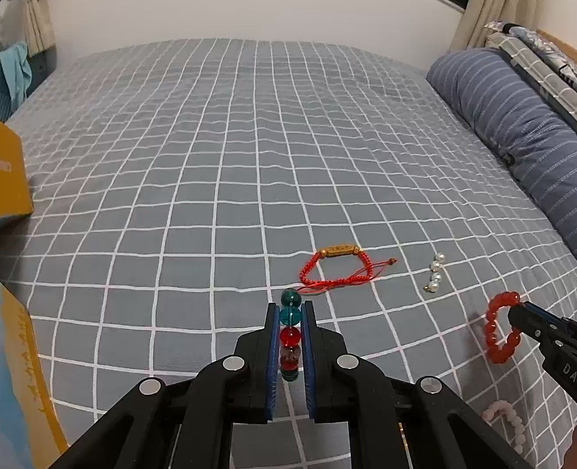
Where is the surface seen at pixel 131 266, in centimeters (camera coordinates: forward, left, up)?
(21.4, 14.3, -2.8)

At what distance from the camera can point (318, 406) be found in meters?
0.06

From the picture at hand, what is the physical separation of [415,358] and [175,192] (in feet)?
0.99

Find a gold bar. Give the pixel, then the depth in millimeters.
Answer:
[339,251], 255 millimeters

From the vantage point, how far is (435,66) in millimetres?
730

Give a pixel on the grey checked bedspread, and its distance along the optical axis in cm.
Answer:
[212, 171], 32.8 cm

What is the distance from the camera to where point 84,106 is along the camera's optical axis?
46.7cm

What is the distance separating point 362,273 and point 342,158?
0.22 m

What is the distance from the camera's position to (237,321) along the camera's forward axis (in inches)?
7.85

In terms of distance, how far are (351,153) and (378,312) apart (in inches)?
11.01

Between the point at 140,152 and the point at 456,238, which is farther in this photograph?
the point at 140,152

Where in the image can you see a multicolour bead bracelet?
[291, 337]

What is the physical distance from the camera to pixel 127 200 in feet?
0.90

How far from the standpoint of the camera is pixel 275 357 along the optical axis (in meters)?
0.08

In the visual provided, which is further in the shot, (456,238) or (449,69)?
(449,69)

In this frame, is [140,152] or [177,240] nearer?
[177,240]

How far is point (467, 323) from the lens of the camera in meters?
0.22

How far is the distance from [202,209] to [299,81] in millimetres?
520

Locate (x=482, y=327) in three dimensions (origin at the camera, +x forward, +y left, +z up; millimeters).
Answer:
(215, -203, -94)

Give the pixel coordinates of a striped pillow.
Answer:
[540,153]

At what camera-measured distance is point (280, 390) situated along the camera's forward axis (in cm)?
16.5
